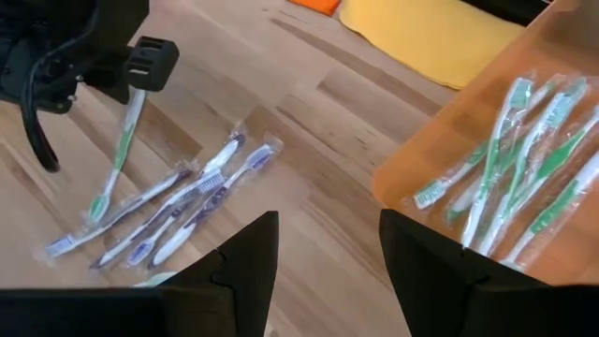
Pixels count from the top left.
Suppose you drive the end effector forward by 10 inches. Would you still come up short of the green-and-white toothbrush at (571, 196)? no
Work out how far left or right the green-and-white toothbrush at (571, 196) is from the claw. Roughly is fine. right by 0.23 meters
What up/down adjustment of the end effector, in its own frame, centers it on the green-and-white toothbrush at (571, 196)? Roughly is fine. down by 0.06 meters
